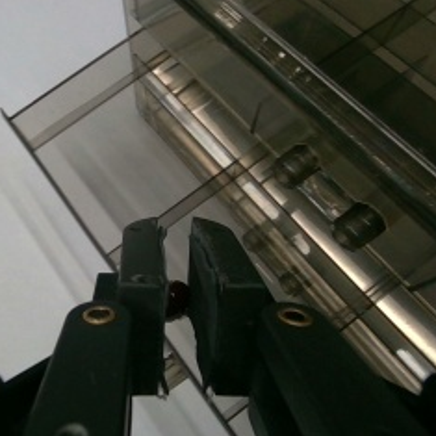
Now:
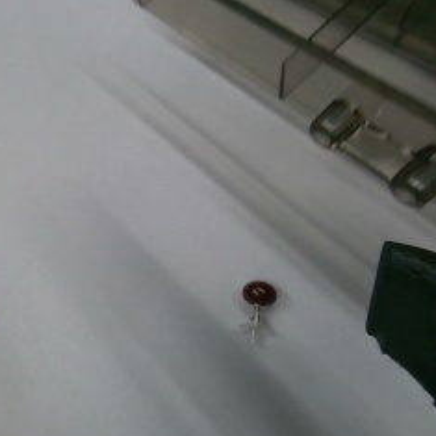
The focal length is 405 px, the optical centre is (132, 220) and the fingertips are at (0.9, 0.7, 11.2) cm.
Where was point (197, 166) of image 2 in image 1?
[63, 283]
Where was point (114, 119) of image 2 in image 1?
[6, 225]
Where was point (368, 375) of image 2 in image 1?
out of view
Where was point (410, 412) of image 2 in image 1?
out of view
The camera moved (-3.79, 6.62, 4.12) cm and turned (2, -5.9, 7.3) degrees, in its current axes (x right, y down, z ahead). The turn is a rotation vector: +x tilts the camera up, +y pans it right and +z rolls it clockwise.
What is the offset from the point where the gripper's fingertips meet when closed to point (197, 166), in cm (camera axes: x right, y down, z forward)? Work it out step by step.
In image 1: (63, 283)
Lens distortion: small
Corrected for the turn = (63, 283) rotated by (-2, 5.9, -7.3) degrees = (114, 302)
Disparity in y = 302 - 166 = 136 px
Pixels from centre = 302 - 220 = 82 px
Depth = (focal length * move down - pixels from centre * move ahead) / disparity = (405 * 6.62 - 82 * 4.12) / 136 = (2681.1 - 337.84) / 136 = 2343.26 / 136 = 17.2 cm
Right of the camera = (x - centre x) * depth / focal length = (197 - 132) * 17.2 / 405 = 2.8 cm
Down from the camera = (y - centre y) * depth / focal length = (166 - 220) * 17.2 / 405 = -2.3 cm
Offset = (right, down, depth) - fingertips = (2.8, -2.3, 17.2) - (0.9, 0.7, 11.2) = (1.9, -3.0, 6.0) cm
Between the fingers? no
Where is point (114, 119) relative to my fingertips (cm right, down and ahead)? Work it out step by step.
In image 1: (6, 225)
Lens distortion: small
Corrected for the turn = (6, 225) rotated by (-2, 5.9, -7.3) degrees = (53, 252)
Disparity in y = 252 - 119 = 133 px
Pixels from centre = 252 - 220 = 32 px
Depth = (focal length * move down - pixels from centre * move ahead) / disparity = (405 * 6.62 - 32 * 4.12) / 133 = (2681.1 - 131.84) / 133 = 2549.26 / 133 = 19.2 cm
Right of the camera = (x - centre x) * depth / focal length = (114 - 132) * 19.2 / 405 = -0.9 cm
Down from the camera = (y - centre y) * depth / focal length = (119 - 220) * 19.2 / 405 = -4.8 cm
Offset = (right, down, depth) - fingertips = (-0.9, -4.8, 19.2) - (0.9, 0.7, 11.2) = (-1.8, -5.5, 8.0) cm
Between the fingers? no
